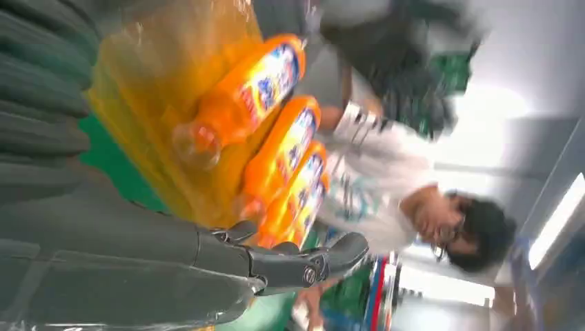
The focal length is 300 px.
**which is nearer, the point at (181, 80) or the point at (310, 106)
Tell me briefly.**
The point at (181, 80) is nearer the lens.

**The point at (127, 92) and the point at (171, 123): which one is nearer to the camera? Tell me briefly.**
Closer: the point at (127, 92)

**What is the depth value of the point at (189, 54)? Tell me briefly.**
Approximately 39.6 centimeters.

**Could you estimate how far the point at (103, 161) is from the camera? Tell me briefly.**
That's 31.3 centimeters.

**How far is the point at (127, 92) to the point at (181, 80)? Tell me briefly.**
Roughly 8.0 centimeters.

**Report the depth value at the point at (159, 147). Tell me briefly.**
Estimated at 37.0 centimeters.

